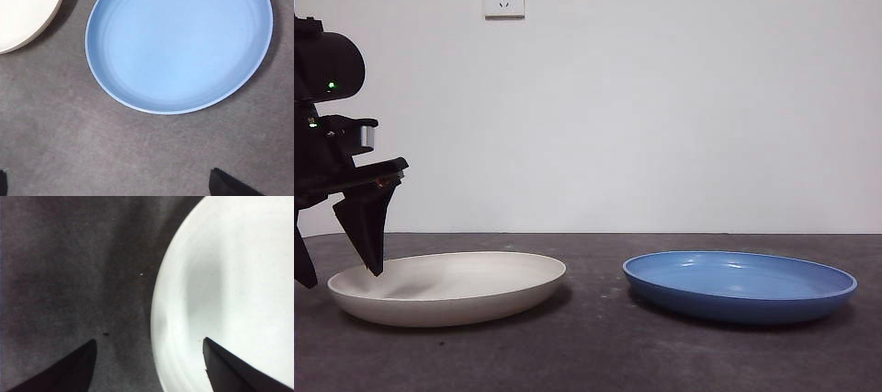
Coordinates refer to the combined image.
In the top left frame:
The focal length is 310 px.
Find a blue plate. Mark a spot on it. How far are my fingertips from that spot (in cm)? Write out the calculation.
Where the fingertips would meet: at (110, 179), depth ≈ 12.3 cm
Blue plate: at (179, 29), depth ≈ 36.1 cm
Ahead = object depth - fingertip depth = 36.1 - 12.3 = 23.8 cm
Right of the fingertips ≈ 8.2 cm
Down from the fingertips ≈ -11.7 cm
Total distance = √(ahead² + right² + down²) = √(23.8² + 8.2² + (-11.7)²) = 27.8 cm
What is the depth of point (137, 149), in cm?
33.7
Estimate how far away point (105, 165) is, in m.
0.342
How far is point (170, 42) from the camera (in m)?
0.359
